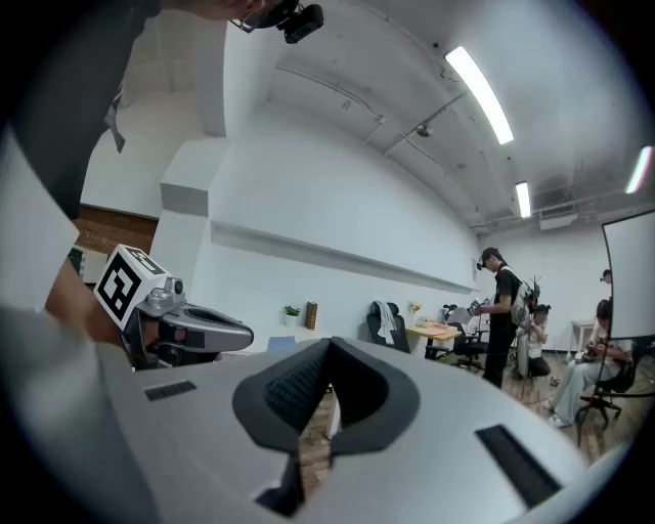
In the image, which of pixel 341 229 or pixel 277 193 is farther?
pixel 341 229

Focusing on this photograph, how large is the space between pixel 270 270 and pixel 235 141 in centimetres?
128.1

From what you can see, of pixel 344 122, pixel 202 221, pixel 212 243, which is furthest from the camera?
pixel 344 122

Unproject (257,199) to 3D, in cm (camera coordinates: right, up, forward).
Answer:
(-61.4, 52.6, 117.6)

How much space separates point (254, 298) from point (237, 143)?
56.73 inches

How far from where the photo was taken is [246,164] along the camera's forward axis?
1.143 meters

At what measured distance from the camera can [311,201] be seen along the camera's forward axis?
4.584 feet

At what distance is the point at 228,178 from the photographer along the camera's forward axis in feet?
3.522

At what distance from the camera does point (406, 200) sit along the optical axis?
81.87 inches

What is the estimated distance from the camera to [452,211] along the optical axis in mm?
2901

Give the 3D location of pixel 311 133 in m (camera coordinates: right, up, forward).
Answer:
(-0.218, 1.486, 1.483)

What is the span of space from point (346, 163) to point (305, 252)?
1.172m

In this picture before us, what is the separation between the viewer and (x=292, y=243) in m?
1.434

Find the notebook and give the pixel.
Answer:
[281, 343]

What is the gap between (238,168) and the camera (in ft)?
3.656

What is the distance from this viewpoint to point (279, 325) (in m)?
1.249

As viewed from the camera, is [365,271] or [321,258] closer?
[321,258]

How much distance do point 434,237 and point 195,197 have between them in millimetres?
3082
